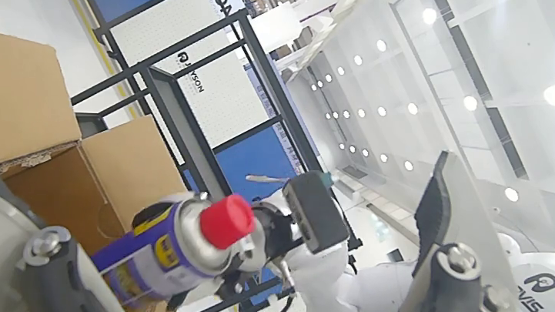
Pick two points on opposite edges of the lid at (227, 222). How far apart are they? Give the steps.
Actual size ≈ 3.0 cm
Endpoints: (215, 203), (239, 240)
Size in pixels = √((239 − 215)² + (240 − 203)²) = 44 px
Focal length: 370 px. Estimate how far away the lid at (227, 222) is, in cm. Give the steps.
Depth = focal length × actual size / size in pixels = 370 × 3.0 / 44 = 25.2 cm
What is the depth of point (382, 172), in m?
7.20
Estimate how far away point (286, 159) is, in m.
3.25
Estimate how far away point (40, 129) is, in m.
0.37
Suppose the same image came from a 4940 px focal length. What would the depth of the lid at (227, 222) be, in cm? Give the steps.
Depth = focal length × actual size / size in pixels = 4940 × 3.0 / 44 = 336.8 cm
